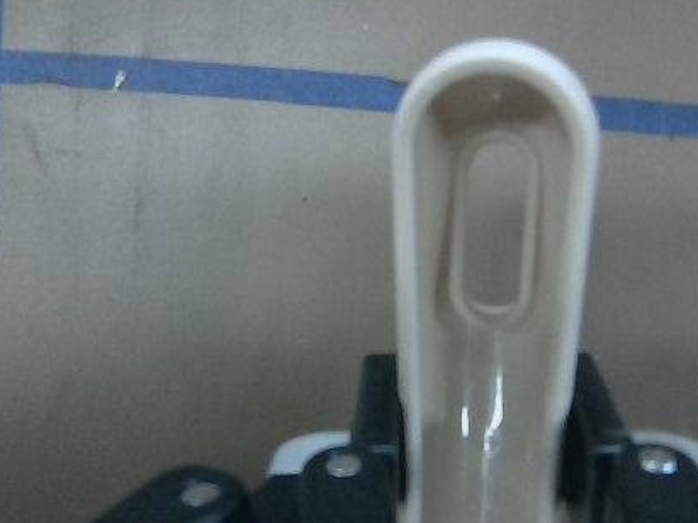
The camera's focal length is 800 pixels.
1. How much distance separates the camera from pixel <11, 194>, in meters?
The depth is 0.248 m.
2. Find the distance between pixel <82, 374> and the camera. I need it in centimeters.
It's about 24.8 cm away.
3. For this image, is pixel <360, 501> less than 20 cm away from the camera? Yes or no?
yes
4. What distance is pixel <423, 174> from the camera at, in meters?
Maybe 0.139 m.
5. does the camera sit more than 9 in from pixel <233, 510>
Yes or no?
no
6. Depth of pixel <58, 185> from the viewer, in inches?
Roughly 9.7 in.
